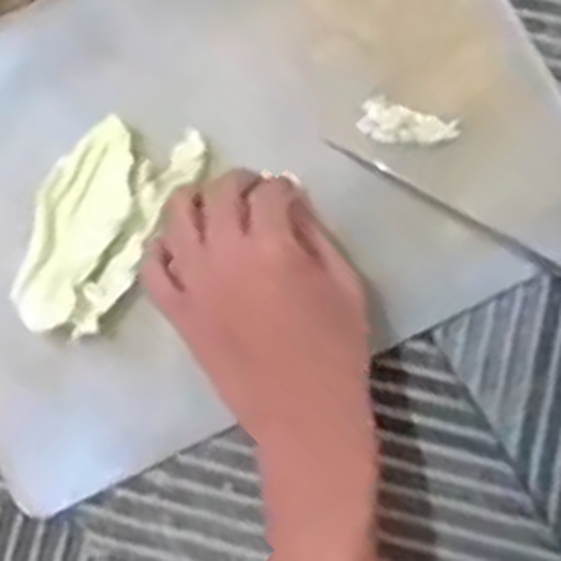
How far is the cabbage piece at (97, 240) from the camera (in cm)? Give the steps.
Endpoints: (200, 131), (70, 339)
True size ≈ 12.5 cm
Size in the image = √((200 - 70)² + (339 - 131)²) = 245 px
Focal length ≈ 1190 px
Depth = focal length × true size / size in the image = 1190 × 12.5 / 245 = 60.7 cm
